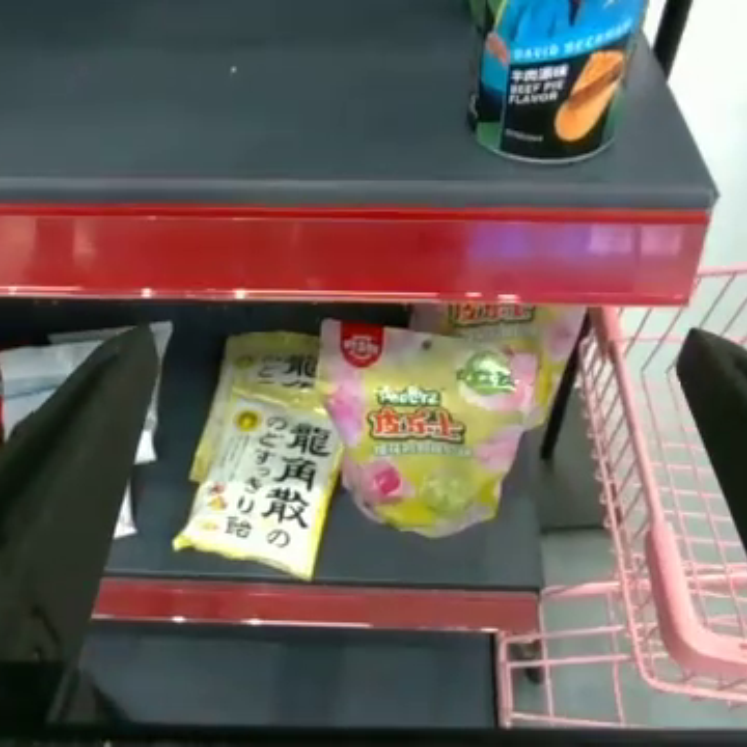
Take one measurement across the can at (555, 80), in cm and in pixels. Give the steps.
Actual size ≈ 5.7 cm
Edges: (476, 80), (623, 80)
Size in pixels = 623 - 476 = 147 px
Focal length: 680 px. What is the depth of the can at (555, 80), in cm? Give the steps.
Distance = focal length · actual size / size in pixels = 680 · 5.7 / 147 = 26.4 cm
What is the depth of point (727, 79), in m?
2.218
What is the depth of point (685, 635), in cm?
36.6
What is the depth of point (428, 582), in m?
0.604
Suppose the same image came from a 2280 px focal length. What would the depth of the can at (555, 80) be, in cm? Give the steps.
Distance = focal length · actual size / size in pixels = 2280 · 5.7 / 147 = 88.4 cm
